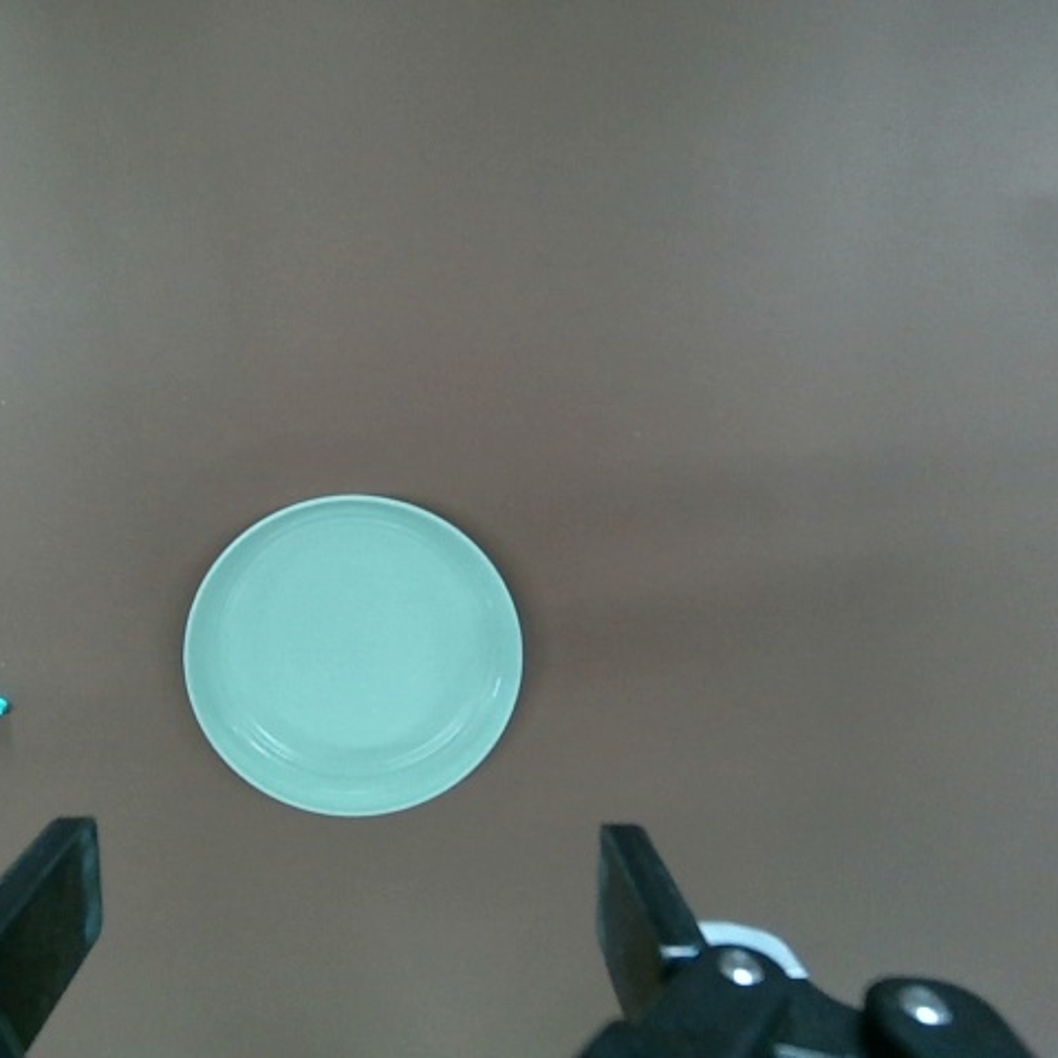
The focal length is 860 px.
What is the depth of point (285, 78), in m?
0.458
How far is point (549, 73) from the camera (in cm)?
46.0
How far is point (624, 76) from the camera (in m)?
0.461
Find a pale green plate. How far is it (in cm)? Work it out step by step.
Pixel: (351, 651)
Edge pixels: (184, 655), (521, 655)
Size in pixels = 521 − 184 = 337 px
Real size ≈ 19.8 cm
Distance from the camera = focal length × real size / size in pixels = 860 × 19.8 / 337 = 50.5 cm
